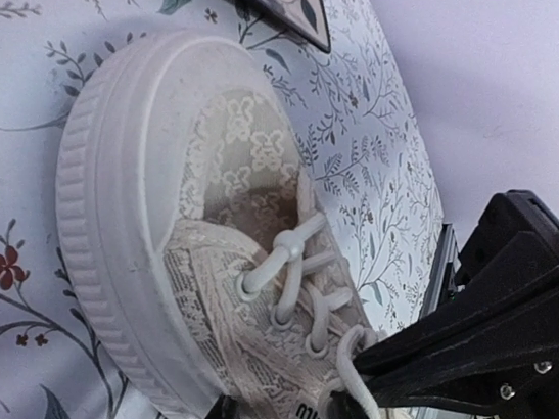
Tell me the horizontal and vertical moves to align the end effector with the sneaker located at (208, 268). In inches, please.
0.8 inches left / 1.6 inches up.
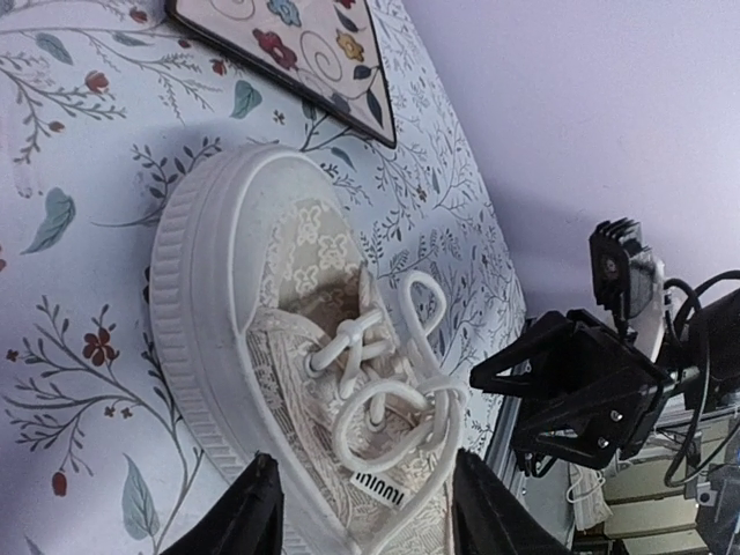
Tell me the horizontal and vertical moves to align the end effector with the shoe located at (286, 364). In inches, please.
1.0 inches left / 0.3 inches up.
